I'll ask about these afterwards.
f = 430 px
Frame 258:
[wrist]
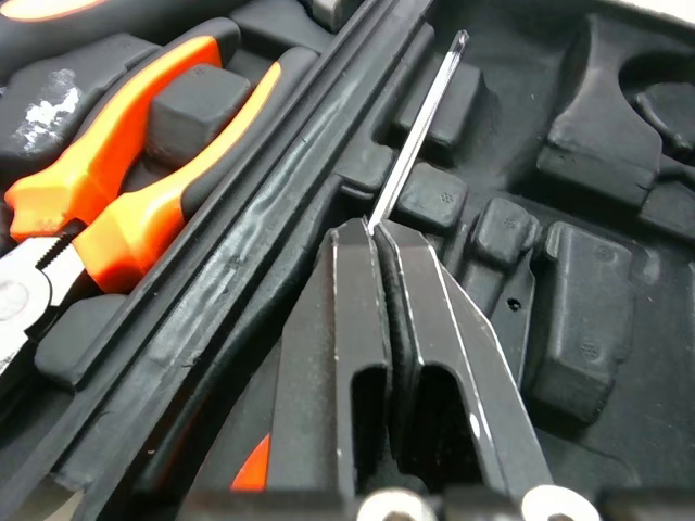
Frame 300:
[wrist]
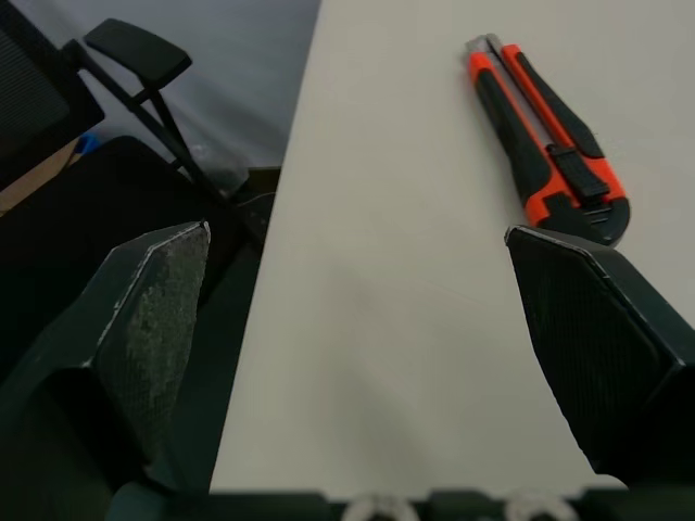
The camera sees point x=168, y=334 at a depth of three inches.
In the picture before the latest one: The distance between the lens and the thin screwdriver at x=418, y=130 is five inches.
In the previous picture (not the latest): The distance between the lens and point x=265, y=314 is four inches.
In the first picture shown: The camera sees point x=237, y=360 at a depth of four inches.
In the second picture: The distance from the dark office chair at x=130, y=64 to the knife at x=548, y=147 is twenty-three inches.
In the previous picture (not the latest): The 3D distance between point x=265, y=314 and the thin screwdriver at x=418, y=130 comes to three inches.
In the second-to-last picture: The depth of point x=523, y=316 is four inches.
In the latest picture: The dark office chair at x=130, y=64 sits twenty-three inches from the camera.
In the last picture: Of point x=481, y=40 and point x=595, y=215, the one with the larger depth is point x=481, y=40.
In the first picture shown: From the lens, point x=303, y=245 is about four inches away.
